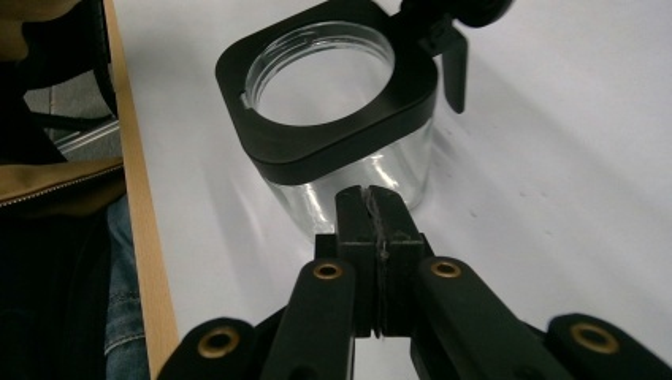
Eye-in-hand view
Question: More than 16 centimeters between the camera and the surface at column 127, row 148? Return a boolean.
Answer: True

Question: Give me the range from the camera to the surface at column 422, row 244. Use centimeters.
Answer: Approx. 7.7 centimeters

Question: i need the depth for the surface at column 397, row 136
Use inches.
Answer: Approx. 4.7 inches

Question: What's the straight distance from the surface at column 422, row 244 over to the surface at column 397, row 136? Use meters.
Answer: Approx. 0.052 meters

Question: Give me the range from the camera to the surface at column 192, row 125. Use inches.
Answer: Approx. 9.5 inches

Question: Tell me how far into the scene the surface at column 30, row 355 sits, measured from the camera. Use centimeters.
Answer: Approx. 20.2 centimeters

